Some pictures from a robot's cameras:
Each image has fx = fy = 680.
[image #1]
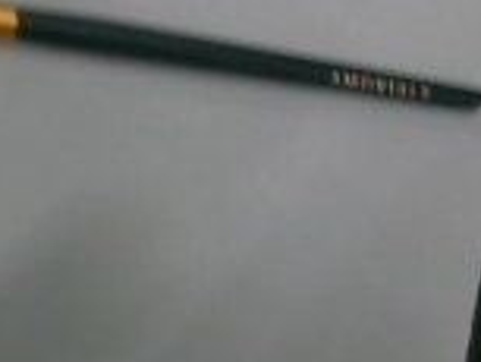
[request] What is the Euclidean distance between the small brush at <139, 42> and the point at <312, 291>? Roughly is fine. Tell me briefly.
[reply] 0.07 meters or so.
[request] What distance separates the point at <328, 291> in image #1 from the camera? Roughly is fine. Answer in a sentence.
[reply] It's 0.16 meters away.
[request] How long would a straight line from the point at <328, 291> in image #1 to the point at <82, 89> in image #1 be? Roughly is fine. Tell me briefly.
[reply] 0.07 meters or so.
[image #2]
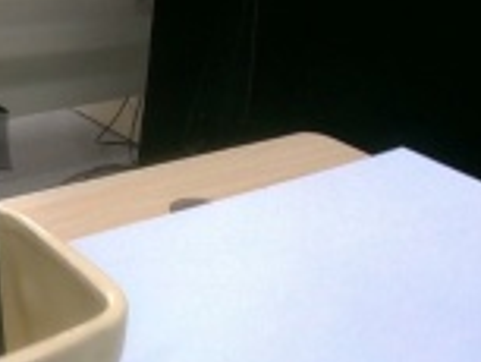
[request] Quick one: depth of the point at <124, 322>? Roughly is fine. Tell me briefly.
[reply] Roughly 0.20 meters from the viewpoint.
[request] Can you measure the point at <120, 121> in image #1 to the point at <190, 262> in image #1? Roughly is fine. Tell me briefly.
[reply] roughly 0.04 meters
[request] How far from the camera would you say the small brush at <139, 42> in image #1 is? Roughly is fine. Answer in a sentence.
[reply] That's 0.15 meters.
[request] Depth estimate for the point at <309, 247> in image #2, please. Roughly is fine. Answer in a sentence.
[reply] It's roughly 0.49 meters from the lens.
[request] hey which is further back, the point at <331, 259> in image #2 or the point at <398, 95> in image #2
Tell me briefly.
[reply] Looks like the point at <398, 95> in image #2.
